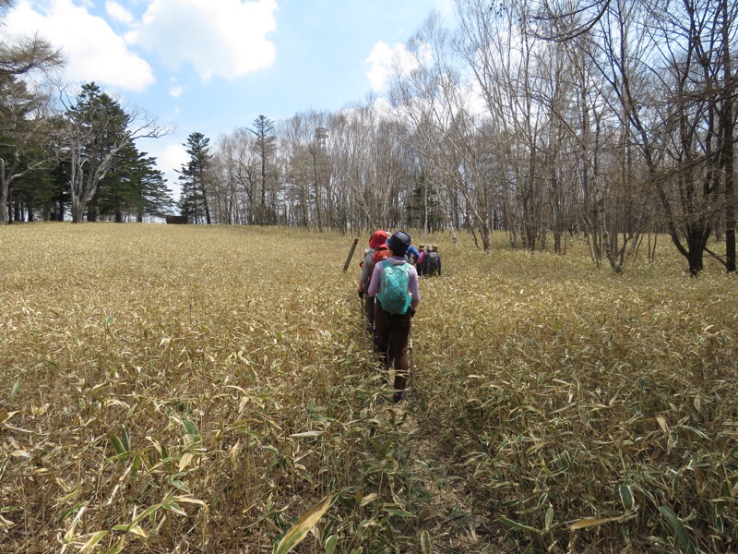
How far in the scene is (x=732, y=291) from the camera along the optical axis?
671 centimetres

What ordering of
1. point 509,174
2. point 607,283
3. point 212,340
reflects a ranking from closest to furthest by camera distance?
point 212,340
point 607,283
point 509,174

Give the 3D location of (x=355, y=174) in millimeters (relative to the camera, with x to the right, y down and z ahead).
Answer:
(-1178, -9062, 31953)

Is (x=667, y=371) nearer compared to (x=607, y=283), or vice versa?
(x=667, y=371)

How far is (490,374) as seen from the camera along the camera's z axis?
377cm

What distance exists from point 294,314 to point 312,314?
0.33 metres

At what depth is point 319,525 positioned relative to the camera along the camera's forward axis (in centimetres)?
213

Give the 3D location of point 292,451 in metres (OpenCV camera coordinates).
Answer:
(-0.52, 1.18, 2.47)

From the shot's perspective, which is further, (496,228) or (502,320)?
(496,228)

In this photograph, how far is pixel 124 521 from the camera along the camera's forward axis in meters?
1.90

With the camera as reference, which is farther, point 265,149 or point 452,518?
point 265,149

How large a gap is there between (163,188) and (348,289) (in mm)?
65408

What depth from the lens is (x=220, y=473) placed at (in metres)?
2.25

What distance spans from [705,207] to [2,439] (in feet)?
37.6

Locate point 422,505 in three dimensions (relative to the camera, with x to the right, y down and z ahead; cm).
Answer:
(37, 155, 246)

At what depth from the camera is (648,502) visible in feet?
7.22

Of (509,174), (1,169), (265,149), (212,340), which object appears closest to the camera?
(212,340)

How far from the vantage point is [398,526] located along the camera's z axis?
2.28 metres

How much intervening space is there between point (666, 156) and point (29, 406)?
1783 centimetres

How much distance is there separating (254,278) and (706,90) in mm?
9139

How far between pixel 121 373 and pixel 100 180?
1982 inches

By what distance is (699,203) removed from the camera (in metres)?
8.35

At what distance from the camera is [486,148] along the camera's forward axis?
25.0 meters
